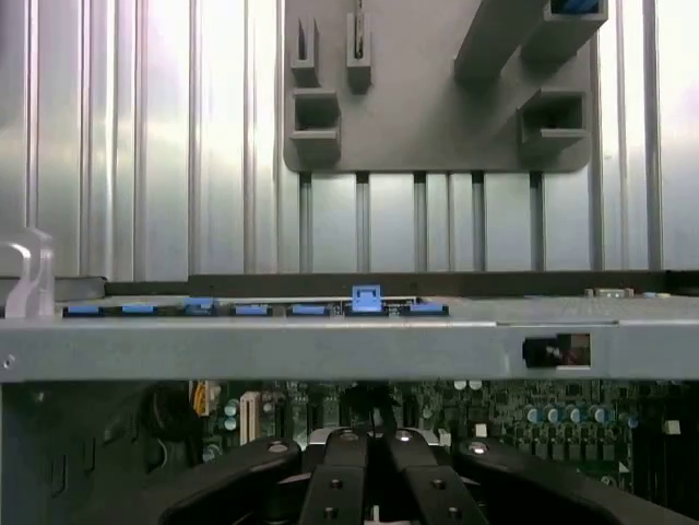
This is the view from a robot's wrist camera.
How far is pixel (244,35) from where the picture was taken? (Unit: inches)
From where the picture was taken, pixel (244,35) is about 12.0 in away.
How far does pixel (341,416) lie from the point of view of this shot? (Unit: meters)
Pixel (341,416) appears at a camera distance of 0.276 m.
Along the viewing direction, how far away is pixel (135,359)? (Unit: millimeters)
The camera sees pixel (135,359) at a depth of 130 mm.
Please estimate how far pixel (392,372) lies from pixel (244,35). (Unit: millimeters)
A straight line from pixel (392,372) to pixel (244,35) would be 280 mm long.
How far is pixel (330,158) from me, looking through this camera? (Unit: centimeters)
Looking through the camera, pixel (330,158) is about 29.3 cm away.
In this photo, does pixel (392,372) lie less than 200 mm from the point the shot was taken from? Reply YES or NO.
YES.
